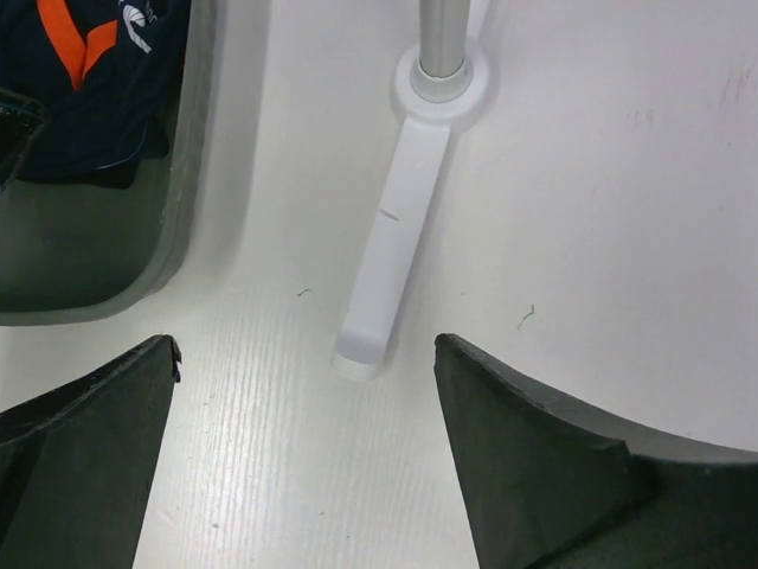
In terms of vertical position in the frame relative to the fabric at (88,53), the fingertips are further down.
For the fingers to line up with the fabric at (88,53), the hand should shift 0.14 meters left.
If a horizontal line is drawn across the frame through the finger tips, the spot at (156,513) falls below it.
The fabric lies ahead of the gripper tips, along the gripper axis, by 0.24 meters.
